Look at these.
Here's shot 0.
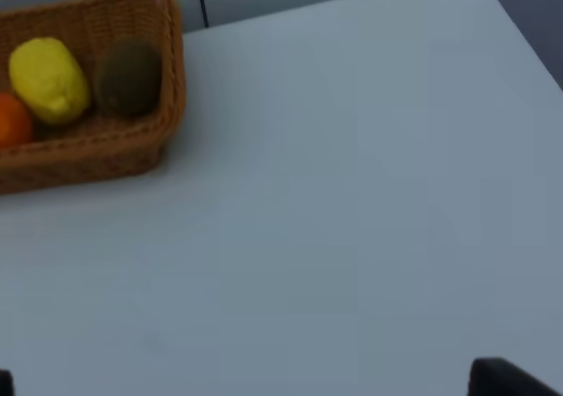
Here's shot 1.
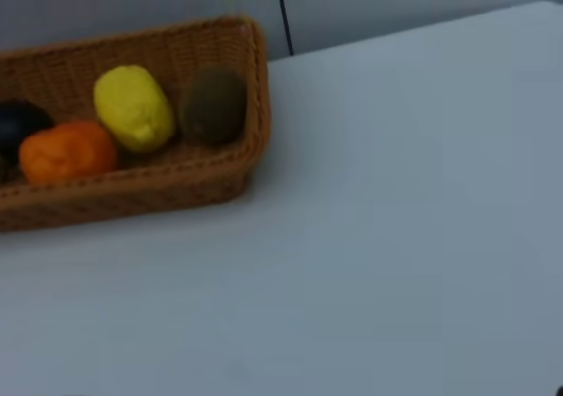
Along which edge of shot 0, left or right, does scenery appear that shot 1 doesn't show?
right

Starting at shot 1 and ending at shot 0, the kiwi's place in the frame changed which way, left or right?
left

